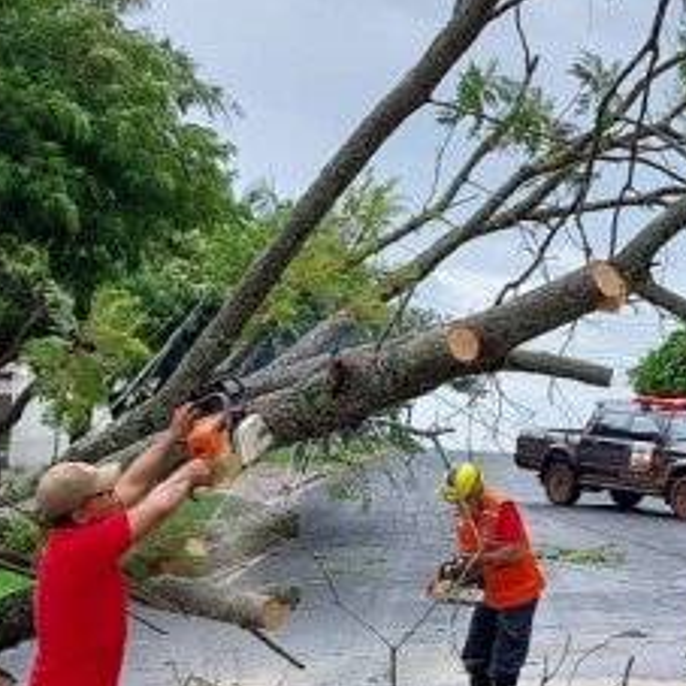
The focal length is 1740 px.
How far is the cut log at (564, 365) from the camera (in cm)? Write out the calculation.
Endpoints: (506, 357), (613, 376)
Actual size: about 37.2 cm
Apparent size = sqrt((613 - 506)^2 + (376 - 357)^2) = 109 px
Depth = focal length * actual size / apparent size = 1740 * 37.2 / 109 = 593.8 cm
